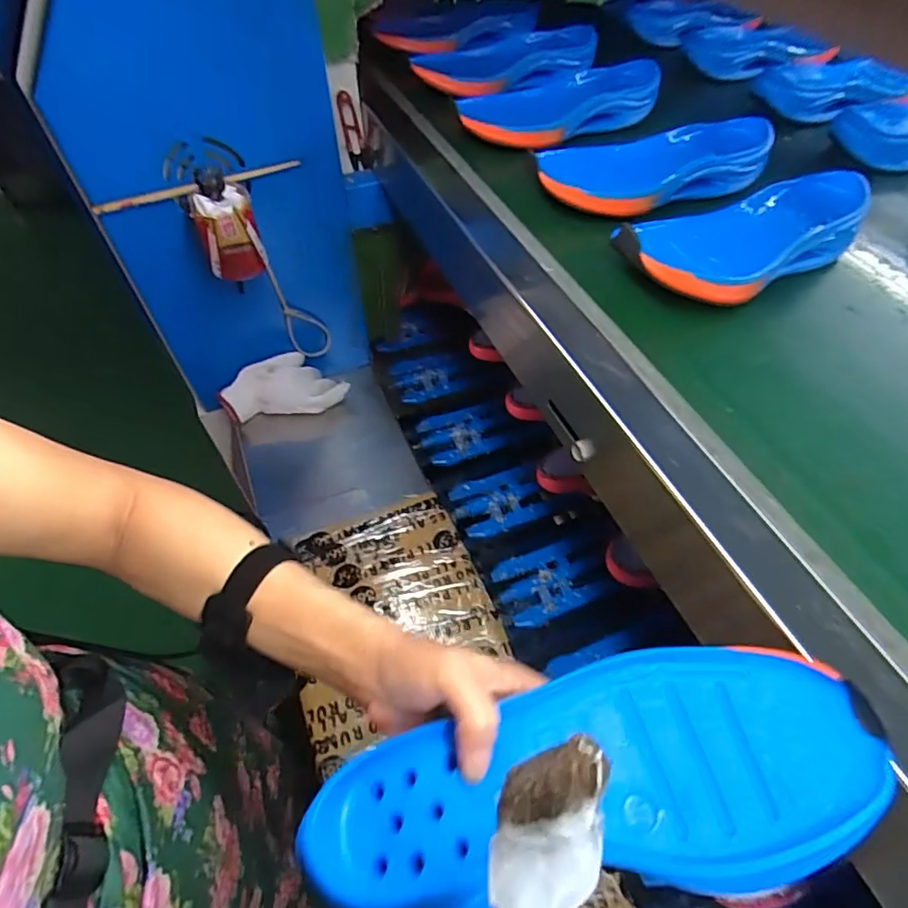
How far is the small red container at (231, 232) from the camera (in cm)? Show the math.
Endpoints: (206, 169), (249, 280)
Physical size ≈ 13.8 cm
Apparent size = √((249 - 206)² + (280 - 169)²) = 119 px
Focal length ≈ 540 px
Depth = focal length × physical size / apparent size = 540 × 13.8 / 119 = 62.6 cm
